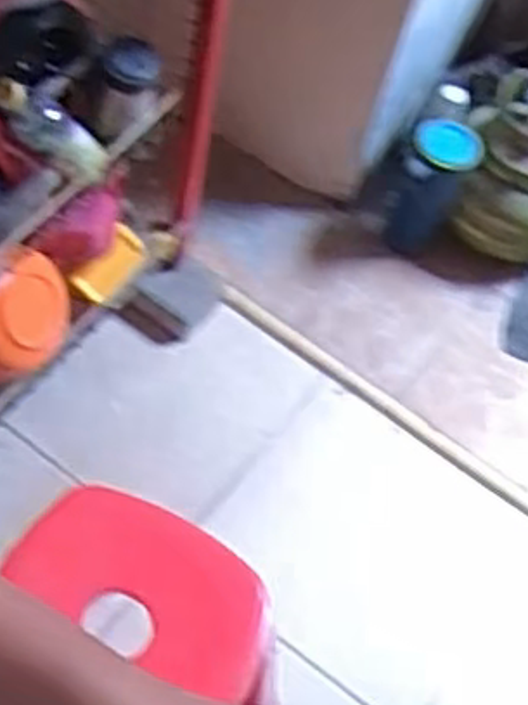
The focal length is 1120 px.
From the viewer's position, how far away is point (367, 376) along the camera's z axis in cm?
183.0

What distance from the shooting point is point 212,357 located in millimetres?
1806

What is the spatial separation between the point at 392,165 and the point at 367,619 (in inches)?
30.03

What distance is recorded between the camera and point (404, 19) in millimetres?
1870

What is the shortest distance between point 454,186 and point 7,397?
30.65 inches

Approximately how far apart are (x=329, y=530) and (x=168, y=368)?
36.5 centimetres

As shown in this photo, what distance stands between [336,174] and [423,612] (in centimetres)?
84.4

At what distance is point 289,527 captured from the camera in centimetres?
171.3

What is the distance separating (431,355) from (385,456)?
0.21m

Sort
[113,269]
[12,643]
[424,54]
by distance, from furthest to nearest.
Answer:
[424,54], [113,269], [12,643]

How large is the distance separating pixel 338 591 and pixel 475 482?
268 mm

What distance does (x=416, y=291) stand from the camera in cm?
192.0

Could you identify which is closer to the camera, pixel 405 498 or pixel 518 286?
pixel 405 498

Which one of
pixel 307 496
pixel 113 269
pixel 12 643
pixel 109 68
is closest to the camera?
pixel 12 643

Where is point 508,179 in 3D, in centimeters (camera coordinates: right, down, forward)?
(38.2, -27.2, 178.4)

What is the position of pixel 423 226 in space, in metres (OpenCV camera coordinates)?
(0.262, -0.209, 1.870)

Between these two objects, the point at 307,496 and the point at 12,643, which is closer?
the point at 12,643

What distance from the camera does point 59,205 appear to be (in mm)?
1371

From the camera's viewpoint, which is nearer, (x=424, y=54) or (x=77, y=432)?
(x=77, y=432)

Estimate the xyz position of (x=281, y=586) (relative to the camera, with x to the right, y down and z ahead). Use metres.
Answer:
(0.025, 0.348, 1.668)

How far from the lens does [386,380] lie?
1829 millimetres

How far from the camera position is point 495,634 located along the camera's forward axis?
1.63 metres

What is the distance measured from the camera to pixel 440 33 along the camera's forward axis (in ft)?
6.25
